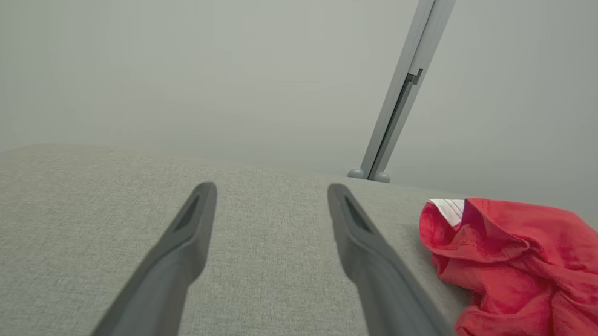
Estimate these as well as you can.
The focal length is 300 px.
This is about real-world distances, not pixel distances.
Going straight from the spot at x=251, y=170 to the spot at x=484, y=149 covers 63 cm.
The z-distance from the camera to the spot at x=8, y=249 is 23 cm.
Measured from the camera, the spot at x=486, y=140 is 75 cm away.
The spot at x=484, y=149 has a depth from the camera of 76 cm.
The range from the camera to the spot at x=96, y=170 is 35 cm.
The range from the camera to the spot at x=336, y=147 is 74 cm.
